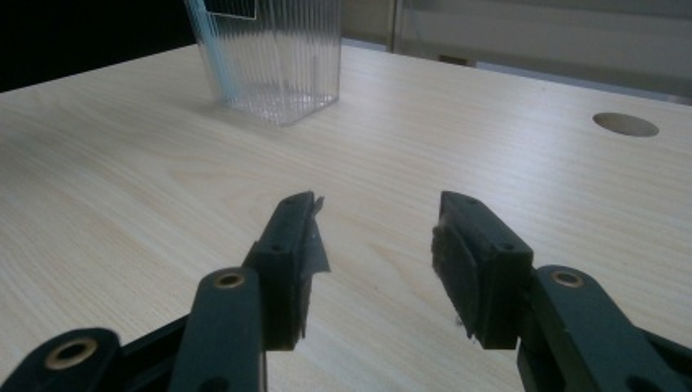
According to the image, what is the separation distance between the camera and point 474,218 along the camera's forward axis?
83 millimetres

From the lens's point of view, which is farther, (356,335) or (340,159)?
(340,159)

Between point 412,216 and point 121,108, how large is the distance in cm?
30.0

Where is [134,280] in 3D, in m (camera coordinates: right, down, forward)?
(-0.103, 0.041, 0.173)

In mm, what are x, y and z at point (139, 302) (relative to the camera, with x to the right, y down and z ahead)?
(-94, 49, 162)

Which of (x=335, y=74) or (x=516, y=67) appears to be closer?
(x=335, y=74)

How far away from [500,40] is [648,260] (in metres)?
1.49

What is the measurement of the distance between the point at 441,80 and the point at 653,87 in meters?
1.35

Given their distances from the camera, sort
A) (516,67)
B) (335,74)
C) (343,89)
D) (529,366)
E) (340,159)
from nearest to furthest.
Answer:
(529,366), (340,159), (335,74), (343,89), (516,67)

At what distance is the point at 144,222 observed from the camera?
20.6cm

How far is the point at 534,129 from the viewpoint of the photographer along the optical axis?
300 millimetres

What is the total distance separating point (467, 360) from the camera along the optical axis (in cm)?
14.0

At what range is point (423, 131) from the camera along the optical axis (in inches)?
11.69

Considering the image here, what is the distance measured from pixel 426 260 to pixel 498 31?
1525 mm

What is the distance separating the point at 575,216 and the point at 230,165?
0.23m

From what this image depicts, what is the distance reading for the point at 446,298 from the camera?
16.3 centimetres

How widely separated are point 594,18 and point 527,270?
156.9 centimetres

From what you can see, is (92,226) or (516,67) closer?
(92,226)

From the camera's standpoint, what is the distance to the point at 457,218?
0.09 meters

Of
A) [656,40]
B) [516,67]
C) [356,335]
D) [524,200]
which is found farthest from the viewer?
[516,67]

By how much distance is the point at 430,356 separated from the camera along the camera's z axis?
14.1 centimetres

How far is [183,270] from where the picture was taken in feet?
0.58

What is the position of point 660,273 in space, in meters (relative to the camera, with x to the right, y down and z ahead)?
(0.156, 0.039, 0.174)
